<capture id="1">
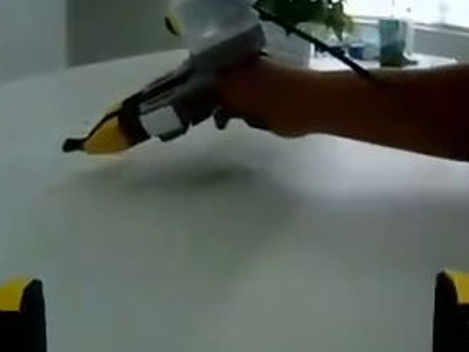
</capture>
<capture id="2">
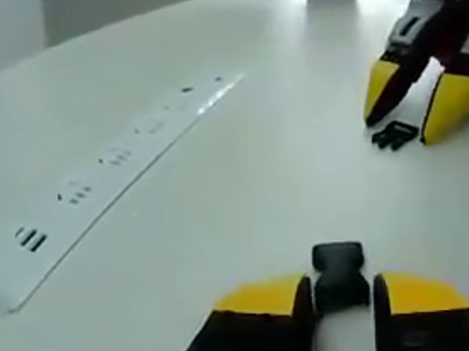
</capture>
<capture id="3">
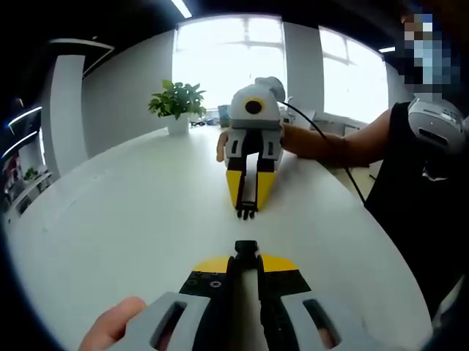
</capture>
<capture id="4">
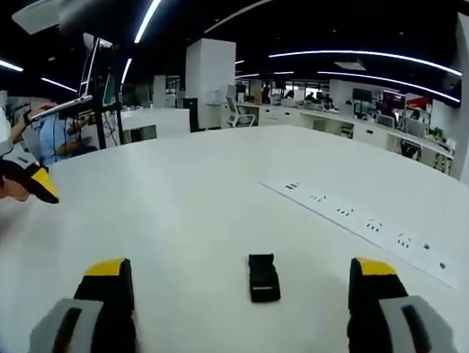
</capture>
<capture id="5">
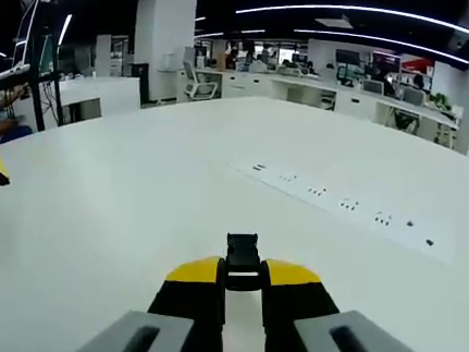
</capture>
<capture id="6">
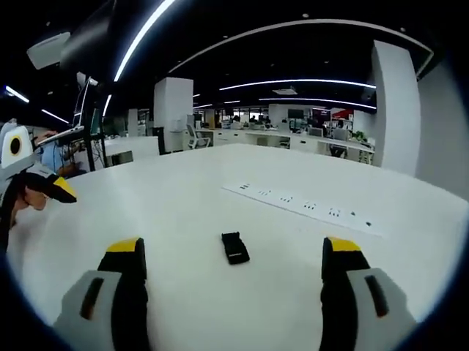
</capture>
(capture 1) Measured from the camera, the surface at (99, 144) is 11 inches away.
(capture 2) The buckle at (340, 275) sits 5 inches from the camera.
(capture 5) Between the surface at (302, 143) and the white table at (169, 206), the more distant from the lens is the surface at (302, 143).
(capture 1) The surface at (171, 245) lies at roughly 9 inches from the camera.
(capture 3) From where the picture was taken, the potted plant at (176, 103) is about 29 inches away.
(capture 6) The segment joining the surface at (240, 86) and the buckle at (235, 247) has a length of 220 inches.
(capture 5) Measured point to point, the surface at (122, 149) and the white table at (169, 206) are 7 inches apart.
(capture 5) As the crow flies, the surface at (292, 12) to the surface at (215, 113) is 204 inches.
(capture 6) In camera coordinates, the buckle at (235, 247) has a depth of 5 inches.
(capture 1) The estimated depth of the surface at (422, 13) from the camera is 73 inches.
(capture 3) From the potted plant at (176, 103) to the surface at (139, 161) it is 21 inches.
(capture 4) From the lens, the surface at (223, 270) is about 5 inches away.
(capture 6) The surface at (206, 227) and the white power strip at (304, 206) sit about 6 inches from each other.
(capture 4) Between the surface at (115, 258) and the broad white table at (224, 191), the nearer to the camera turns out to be the surface at (115, 258).
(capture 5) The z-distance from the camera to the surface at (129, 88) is 70 inches.
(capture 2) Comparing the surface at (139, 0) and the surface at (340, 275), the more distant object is the surface at (139, 0).
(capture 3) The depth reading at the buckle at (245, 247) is 5 inches.
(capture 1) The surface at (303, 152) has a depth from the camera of 14 inches.
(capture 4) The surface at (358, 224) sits 7 inches from the camera.
